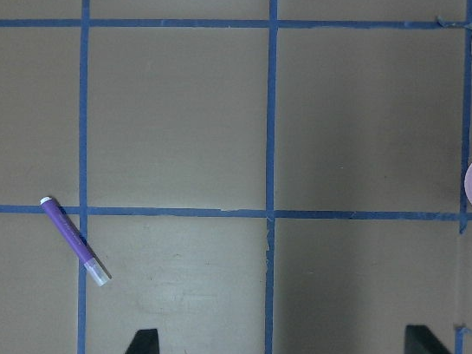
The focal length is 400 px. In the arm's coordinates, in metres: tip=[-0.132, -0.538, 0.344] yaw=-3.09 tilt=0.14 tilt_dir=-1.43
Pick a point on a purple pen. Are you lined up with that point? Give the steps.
Purple pen: at (50, 206)
Where the gripper would land: (264, 244)
Offset right in the image ≈ -0.274 m
Offset up in the image ≈ 0.055 m
Image right, in the arm's axes = (cos(yaw), sin(yaw)) = (cos(-3.09), sin(-3.09)) = (-0.999, -0.052)
Image up, in the arm's axes = (-sin(yaw), cos(yaw)) = (0.052, -0.999)
Move = offset right · image right + offset up · image up = -0.274 · (-0.999, -0.052) + 0.055 · (0.052, -0.999) = (0.277, -0.041) m
New position = tip + move = (-0.132, -0.538) + (0.277, -0.041) = (0.145, -0.579) m
Length of the move = √(0.277² + (-0.041)²) = 0.280 m
Lined up (within 0.02 m)? 0.280 ≥ 0.02, so no
